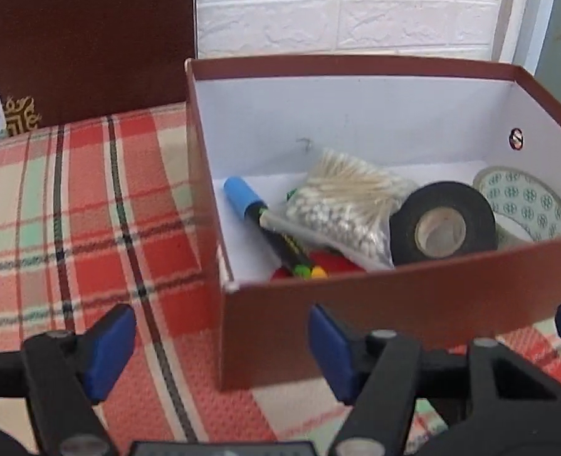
Input: What's the depth of the spot at (353, 314) in this frame? Tell me briefly.
Output: Looks like 20.3cm.
Input: depth from camera for the black tape roll @ (444, 228)
Tell me briefly.
Output: The black tape roll @ (444, 228) sits about 30.1cm away.
Input: what is distance of the blue-capped marker @ (266, 225) to the camera
Tell me briefly.
Output: Roughly 29.7cm from the viewpoint.
Input: How far off is the brown box @ (435, 300) from whoever took this picture? Tell me briefly.
Output: About 21.2cm.
Input: If you stretched a string from the spot at (551, 166) straight to the blue-capped marker @ (266, 225), how long would it be? Tell me briefly.
Output: 23.7cm or so.
Input: For this photo, is the spot at (551, 166) or the spot at (19, 312) closer to the camera? Tell me briefly.
Output: The spot at (19, 312) is the nearer one.
Input: Of the spot at (378, 371) and the spot at (54, 213), which one is farther from the camera? Tell me briefly.
Output: It's the spot at (54, 213).
Input: Of the two, the spot at (283, 195) and the spot at (170, 59), which one is farther back? Tell me briefly.
Output: That would be the spot at (170, 59).
